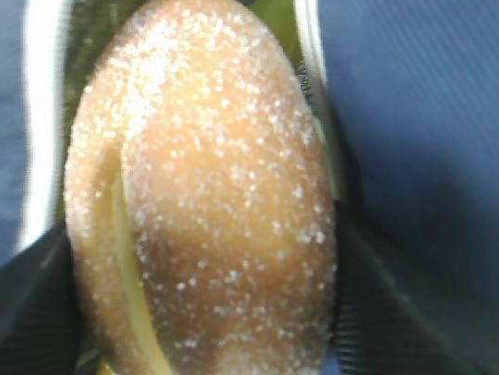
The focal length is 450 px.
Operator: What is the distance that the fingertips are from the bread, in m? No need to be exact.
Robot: 0.04 metres
